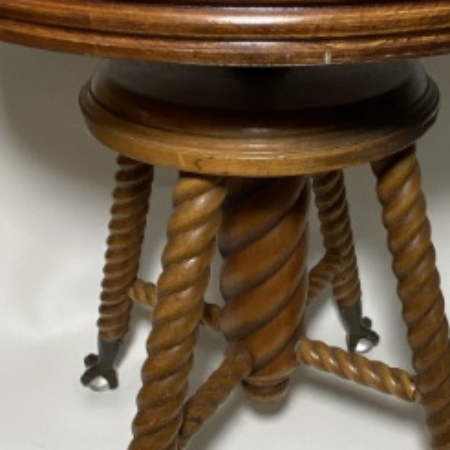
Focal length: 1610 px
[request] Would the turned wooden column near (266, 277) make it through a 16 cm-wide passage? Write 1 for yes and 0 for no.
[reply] 1
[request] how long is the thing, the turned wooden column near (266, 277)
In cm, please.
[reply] ~18 cm.
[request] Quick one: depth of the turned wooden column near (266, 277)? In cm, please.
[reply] ~129 cm.
